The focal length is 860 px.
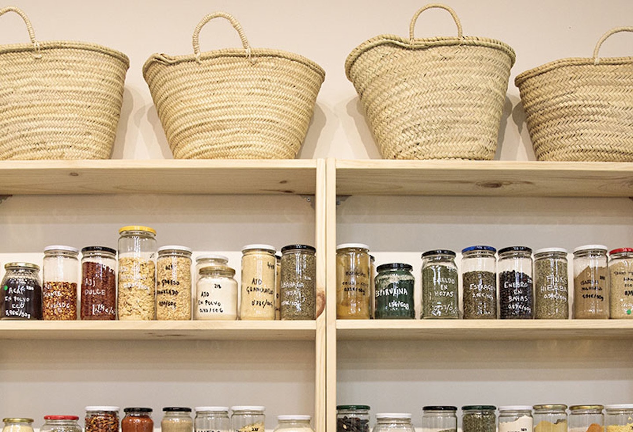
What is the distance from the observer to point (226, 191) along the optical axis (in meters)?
2.13

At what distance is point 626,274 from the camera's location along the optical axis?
1.88m

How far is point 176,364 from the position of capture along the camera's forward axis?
2094 millimetres

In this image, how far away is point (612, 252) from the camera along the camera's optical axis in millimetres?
1920

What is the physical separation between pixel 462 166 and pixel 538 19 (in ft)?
2.04

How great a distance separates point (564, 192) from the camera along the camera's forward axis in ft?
6.98

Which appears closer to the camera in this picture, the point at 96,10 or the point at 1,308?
the point at 1,308

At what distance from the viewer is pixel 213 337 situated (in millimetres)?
2010

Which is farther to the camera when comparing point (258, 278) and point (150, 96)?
point (150, 96)

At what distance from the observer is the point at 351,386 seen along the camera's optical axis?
6.83ft

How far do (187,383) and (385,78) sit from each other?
0.88 metres

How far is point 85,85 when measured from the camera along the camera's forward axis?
1.96 m

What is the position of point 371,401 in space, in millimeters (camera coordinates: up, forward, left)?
(-452, 2082, -134)

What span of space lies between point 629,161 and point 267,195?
870 mm

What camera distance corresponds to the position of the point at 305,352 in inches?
82.5

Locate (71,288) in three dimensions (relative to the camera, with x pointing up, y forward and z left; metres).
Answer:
(-0.16, 1.88, 0.54)

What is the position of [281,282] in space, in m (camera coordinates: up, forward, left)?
(-0.15, 1.90, 0.08)

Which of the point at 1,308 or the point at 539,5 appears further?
the point at 539,5

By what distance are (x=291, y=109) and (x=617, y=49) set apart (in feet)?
3.03

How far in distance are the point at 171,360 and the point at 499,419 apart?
0.79 m

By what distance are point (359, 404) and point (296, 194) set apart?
54 centimetres
